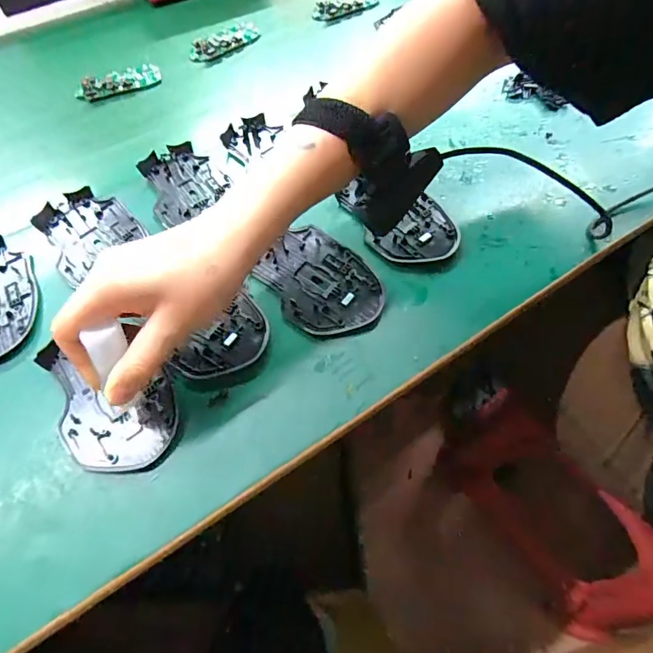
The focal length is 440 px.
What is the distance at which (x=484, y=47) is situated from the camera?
0.267 m

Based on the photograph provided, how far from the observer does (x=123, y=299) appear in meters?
0.233

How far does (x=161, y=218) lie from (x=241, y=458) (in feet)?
0.721

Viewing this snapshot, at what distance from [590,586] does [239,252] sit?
808 millimetres

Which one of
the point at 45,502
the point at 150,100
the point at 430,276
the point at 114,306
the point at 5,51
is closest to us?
the point at 114,306

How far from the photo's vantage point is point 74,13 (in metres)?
0.589

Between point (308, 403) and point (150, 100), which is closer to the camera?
point (308, 403)

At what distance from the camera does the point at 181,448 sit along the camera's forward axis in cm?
29.1

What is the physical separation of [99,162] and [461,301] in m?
0.371

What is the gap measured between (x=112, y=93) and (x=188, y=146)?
0.160 metres

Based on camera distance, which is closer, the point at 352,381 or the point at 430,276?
the point at 352,381

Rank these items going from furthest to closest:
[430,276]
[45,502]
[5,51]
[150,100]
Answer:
[5,51] → [150,100] → [430,276] → [45,502]

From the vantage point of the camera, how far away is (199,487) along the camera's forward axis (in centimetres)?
28.3

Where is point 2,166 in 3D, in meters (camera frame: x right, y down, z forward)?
(-0.340, -0.168, 0.441)

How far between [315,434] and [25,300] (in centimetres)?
25.0

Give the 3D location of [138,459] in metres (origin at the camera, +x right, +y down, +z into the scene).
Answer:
(-0.119, 0.082, 0.287)

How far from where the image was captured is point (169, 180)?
1.318 feet

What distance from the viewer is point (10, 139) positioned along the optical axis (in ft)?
1.528

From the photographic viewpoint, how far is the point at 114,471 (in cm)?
28.6

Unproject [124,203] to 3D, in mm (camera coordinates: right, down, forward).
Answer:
(-181, -111, 383)

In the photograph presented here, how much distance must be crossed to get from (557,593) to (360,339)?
840 millimetres

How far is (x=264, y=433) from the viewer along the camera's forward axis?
298 mm

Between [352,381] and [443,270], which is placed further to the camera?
[443,270]
